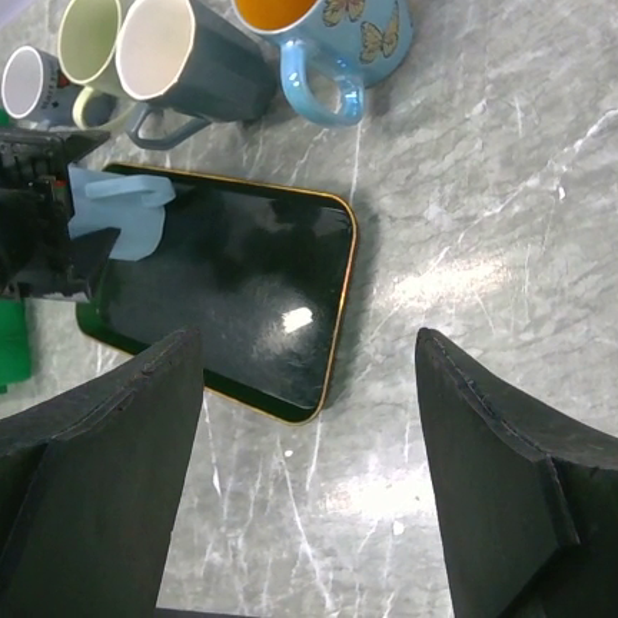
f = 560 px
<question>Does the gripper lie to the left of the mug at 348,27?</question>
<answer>Yes.</answer>
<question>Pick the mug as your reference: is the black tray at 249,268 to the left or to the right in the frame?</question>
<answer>left</answer>
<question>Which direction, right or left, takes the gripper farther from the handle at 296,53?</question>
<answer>right</answer>
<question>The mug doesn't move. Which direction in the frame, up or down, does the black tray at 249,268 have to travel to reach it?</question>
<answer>up</answer>
